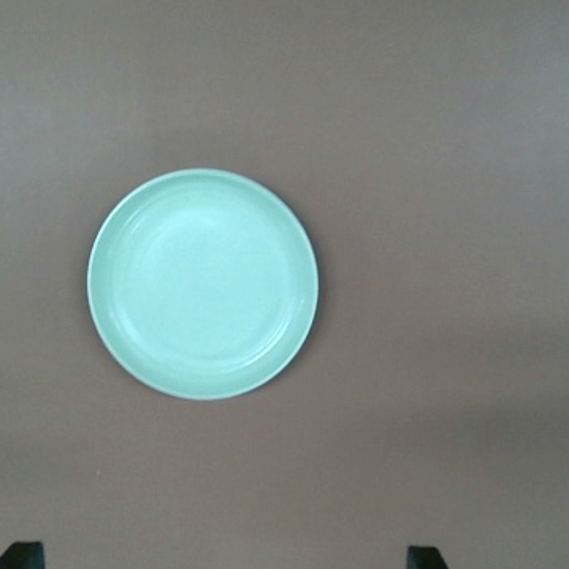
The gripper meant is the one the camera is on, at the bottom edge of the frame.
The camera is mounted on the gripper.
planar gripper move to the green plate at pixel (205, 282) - Left by 0.045 metres, up by 0.063 metres.
